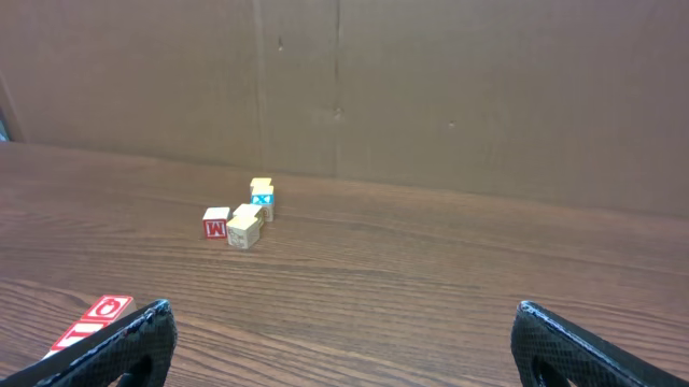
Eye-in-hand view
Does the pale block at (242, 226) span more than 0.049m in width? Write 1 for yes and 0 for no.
0
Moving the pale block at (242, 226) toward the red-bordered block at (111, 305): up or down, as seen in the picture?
down
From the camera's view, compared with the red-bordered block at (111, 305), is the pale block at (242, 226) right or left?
right
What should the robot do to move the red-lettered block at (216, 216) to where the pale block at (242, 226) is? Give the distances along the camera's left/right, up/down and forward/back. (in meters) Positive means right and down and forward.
+0.039, +0.011, -0.020
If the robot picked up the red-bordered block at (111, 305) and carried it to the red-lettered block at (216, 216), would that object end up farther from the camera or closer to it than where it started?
farther
